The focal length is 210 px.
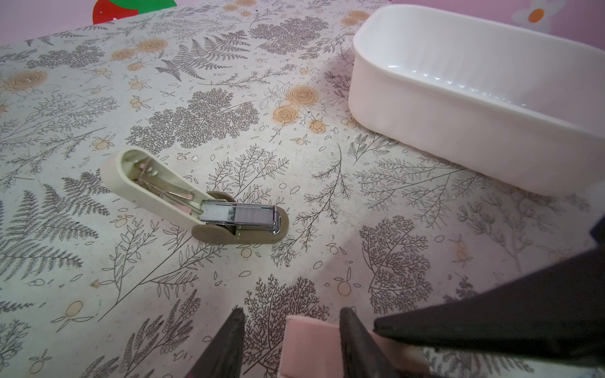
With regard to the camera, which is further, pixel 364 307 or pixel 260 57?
pixel 260 57

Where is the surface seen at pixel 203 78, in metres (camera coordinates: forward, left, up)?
(0.268, 0.115, 0.141)

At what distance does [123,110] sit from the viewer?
0.230 metres

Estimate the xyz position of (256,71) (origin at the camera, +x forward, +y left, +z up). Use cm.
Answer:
(28.3, 5.1, 15.8)

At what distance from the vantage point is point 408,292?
14.5 cm

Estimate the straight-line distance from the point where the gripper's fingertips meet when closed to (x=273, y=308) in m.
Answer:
0.047

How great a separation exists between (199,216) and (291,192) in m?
0.076

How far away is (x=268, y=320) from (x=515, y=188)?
0.245m

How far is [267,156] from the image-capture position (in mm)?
205

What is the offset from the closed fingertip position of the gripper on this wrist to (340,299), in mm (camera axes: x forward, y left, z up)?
(47, -32, -12)

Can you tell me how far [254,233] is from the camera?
15.2 cm

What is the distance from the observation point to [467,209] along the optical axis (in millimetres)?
183

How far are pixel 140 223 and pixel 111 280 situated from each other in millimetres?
40

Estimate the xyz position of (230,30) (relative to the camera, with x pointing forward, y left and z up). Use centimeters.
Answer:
(34.3, 10.3, 25.4)

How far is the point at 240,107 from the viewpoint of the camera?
9.50 inches

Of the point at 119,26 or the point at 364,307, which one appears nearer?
the point at 364,307

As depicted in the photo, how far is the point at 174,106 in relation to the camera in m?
0.237

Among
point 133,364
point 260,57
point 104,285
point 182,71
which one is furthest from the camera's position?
point 260,57

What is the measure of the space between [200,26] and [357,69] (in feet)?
0.989

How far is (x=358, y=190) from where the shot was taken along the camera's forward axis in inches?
7.40

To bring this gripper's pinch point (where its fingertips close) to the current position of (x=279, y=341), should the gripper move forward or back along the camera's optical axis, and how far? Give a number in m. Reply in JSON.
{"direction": "forward", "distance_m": 0.033}

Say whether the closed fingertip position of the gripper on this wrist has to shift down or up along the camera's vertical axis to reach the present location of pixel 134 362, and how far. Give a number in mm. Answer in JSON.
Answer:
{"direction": "down", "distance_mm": 36}

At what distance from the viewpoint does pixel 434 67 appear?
0.274m

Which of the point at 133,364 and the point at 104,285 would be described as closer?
the point at 133,364

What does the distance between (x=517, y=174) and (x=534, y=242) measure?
0.175 feet

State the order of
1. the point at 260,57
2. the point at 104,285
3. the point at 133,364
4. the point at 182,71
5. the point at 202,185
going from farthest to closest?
the point at 260,57 → the point at 182,71 → the point at 202,185 → the point at 104,285 → the point at 133,364
